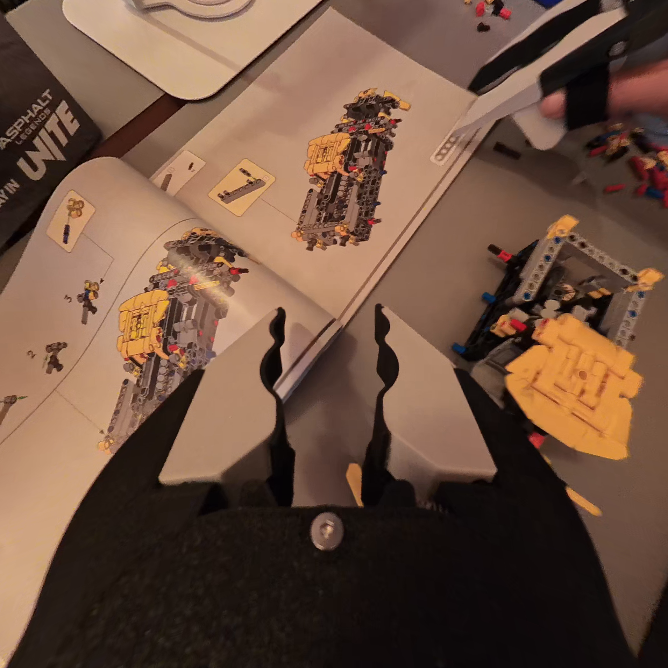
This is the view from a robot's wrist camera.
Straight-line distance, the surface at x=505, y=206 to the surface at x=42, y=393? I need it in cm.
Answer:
37
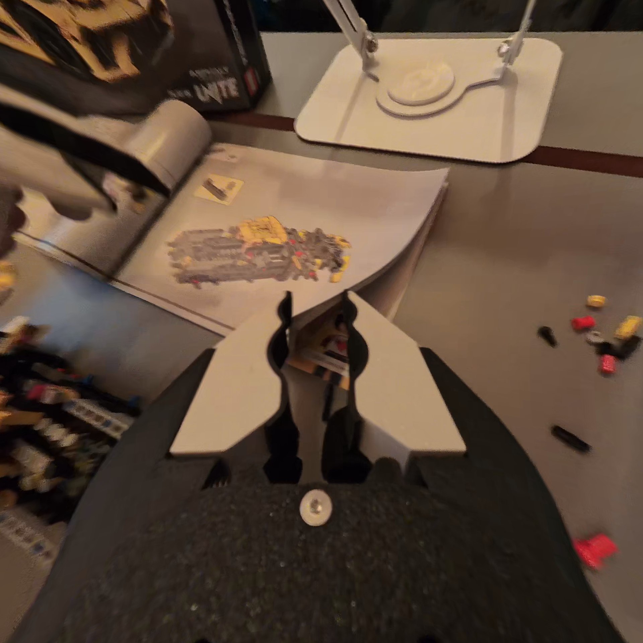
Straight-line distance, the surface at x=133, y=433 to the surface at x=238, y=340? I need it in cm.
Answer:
4
